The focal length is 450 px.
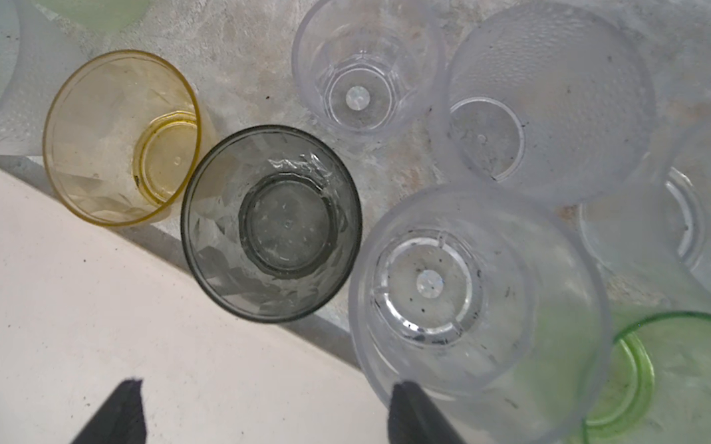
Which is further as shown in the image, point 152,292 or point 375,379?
point 152,292

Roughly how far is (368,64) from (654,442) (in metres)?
0.212

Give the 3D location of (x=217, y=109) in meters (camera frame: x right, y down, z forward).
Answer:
(-0.084, -0.063, 0.255)

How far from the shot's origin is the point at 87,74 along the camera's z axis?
0.578 feet

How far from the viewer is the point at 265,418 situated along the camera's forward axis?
0.251 meters

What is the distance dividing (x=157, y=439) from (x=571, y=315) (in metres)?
0.211

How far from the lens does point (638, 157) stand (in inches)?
7.25

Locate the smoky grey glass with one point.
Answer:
[270,222]

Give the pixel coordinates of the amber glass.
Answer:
[112,160]

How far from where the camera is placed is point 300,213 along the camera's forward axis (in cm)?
25.4

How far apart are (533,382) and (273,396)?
0.419 ft

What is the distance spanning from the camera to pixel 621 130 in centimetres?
19.1

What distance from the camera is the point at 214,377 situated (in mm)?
250

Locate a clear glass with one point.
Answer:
(478, 318)

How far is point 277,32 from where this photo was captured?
0.257 meters

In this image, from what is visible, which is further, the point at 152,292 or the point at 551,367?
the point at 152,292

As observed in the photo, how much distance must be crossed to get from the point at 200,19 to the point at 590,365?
0.248m

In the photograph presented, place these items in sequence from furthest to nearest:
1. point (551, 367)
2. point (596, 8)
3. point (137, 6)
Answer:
point (596, 8), point (137, 6), point (551, 367)

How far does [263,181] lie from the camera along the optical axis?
9.79 inches

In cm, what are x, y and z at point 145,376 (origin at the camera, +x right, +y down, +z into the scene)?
(-11.9, 8.1, 24.8)
